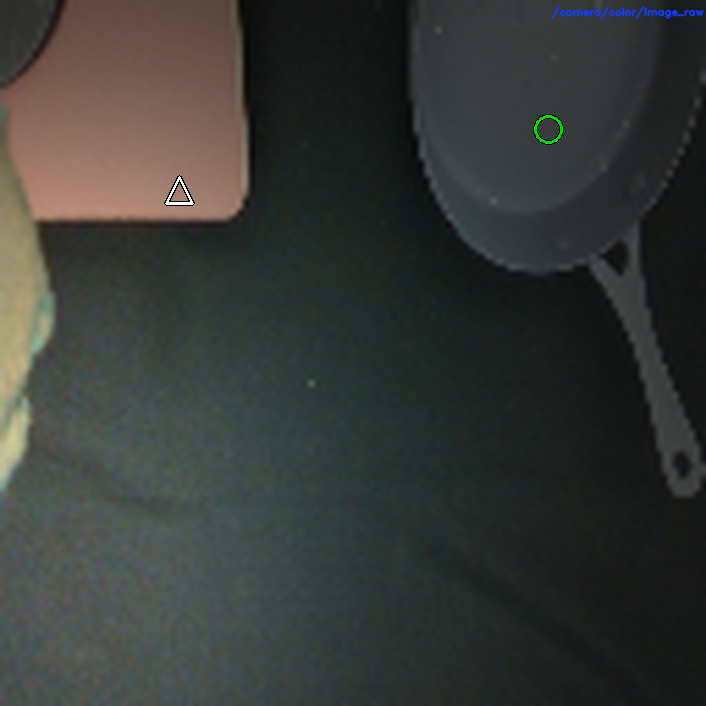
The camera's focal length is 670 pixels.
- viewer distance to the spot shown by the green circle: 29.1cm
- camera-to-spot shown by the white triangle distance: 26.9cm
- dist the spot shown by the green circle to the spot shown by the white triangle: 15.7cm
